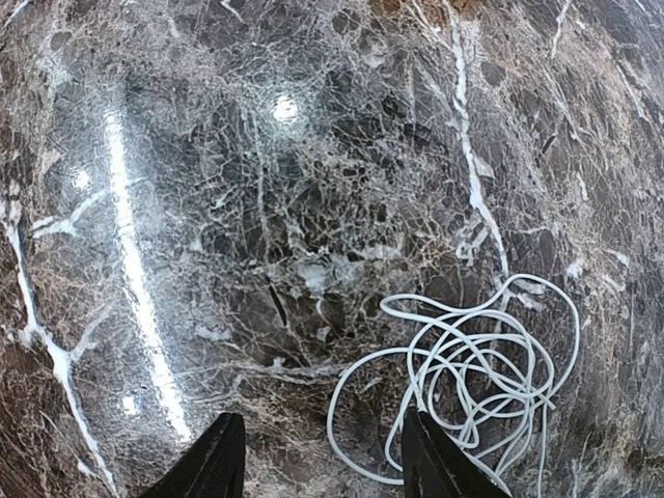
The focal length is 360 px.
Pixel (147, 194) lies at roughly 14.7 cm from the camera.
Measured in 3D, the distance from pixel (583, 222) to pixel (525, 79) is 8.7 cm.
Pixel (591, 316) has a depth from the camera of 15.4 cm.
